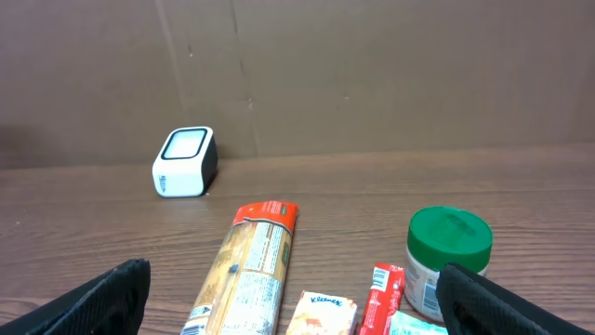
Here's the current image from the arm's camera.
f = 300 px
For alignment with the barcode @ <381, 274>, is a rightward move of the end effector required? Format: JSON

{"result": true}

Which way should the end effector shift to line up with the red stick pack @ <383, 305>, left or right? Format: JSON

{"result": "right"}

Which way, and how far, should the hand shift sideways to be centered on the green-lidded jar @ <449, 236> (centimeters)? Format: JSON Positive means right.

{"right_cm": 12.8}

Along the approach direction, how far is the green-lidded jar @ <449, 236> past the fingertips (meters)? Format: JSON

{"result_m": 0.132}

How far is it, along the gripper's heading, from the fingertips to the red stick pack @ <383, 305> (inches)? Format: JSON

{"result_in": 5.1}

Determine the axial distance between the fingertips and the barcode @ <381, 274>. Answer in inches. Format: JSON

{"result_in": 6.6}

